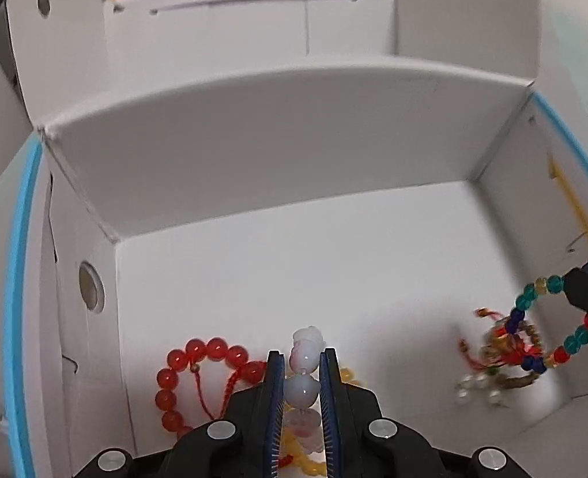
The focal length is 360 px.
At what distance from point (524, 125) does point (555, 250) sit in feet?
0.331

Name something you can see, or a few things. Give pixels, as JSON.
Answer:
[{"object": "red bead bracelet", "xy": [193, 371]}, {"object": "multicoloured bead bracelet", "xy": [531, 324]}]

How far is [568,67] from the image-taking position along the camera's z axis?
54.5 centimetres

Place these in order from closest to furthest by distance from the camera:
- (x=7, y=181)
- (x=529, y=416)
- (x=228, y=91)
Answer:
(x=228, y=91) < (x=529, y=416) < (x=7, y=181)

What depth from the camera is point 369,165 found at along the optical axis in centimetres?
26.1

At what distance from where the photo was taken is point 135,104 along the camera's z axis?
165mm

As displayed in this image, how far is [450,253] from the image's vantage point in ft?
0.869

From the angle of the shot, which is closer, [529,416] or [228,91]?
[228,91]

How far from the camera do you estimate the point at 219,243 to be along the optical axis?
0.843 ft

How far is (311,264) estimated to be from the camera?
0.252 metres

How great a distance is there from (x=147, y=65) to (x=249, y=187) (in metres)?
0.225

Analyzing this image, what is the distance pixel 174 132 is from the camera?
0.190m

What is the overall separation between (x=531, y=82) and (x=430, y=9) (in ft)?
0.559

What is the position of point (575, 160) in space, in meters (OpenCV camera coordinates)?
(0.194, -0.062, 0.186)

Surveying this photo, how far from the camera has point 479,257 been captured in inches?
10.44

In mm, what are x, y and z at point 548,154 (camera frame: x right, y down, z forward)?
(189, -69, 212)

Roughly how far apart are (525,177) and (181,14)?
0.374 metres

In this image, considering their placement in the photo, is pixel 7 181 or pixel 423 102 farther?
pixel 7 181
